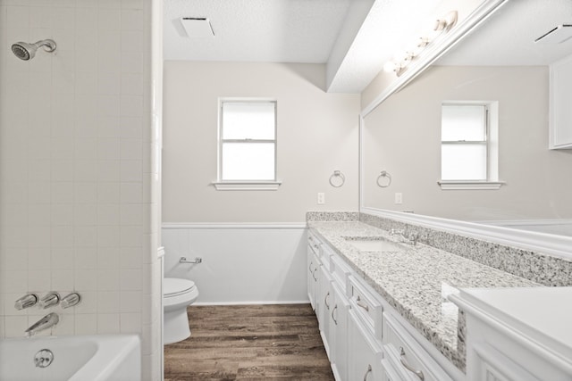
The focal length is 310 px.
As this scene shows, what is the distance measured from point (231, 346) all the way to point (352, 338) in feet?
4.05

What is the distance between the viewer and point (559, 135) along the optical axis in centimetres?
96

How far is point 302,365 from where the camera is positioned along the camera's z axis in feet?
6.68

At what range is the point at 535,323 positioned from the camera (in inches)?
16.1

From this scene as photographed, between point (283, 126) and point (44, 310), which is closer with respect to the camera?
point (44, 310)

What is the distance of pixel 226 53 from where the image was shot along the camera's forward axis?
2977 mm

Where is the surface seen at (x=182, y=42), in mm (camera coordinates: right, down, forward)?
(-922, -1325, 2791)

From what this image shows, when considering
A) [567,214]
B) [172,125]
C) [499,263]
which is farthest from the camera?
[172,125]

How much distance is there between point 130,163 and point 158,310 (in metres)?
0.65

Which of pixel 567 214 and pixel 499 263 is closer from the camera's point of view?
pixel 567 214

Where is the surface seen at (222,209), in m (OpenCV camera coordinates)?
(-0.63, 0.19, 3.14)

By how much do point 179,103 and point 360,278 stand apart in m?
2.59

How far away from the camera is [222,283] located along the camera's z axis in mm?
3127

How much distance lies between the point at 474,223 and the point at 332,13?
1.81 m

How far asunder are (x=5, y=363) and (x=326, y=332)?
5.40 feet

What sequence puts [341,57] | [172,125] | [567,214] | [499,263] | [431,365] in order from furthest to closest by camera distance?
[172,125]
[341,57]
[499,263]
[567,214]
[431,365]

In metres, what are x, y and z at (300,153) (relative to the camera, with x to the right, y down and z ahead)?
(0.15, -0.38, 3.16)

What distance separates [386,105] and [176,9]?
1.76 m

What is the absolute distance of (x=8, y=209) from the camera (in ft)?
4.18

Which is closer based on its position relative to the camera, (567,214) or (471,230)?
(567,214)

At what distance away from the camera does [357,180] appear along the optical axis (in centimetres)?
320

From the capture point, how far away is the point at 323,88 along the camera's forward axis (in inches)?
125

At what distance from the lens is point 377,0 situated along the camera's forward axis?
1.64 metres
